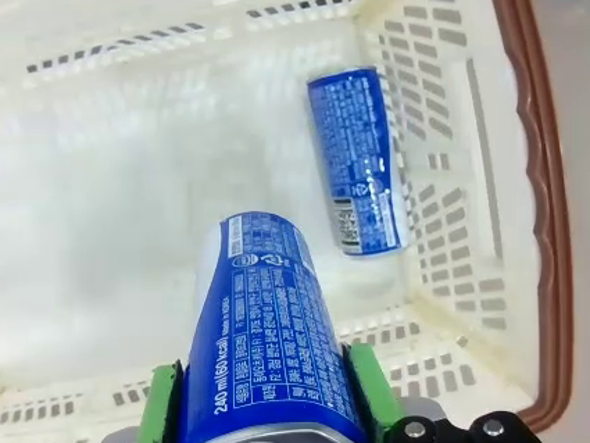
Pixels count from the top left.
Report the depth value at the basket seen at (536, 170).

Around 20.4 cm.

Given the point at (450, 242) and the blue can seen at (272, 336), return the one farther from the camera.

It's the point at (450, 242).

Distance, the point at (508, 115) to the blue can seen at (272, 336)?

I get 15.1 cm.

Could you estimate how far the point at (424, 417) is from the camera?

The point at (424, 417) sits about 11.4 cm away.

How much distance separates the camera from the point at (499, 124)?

22.4 cm or so.

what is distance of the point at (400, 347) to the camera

About 33.1 cm from the camera.

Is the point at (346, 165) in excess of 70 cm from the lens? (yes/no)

no

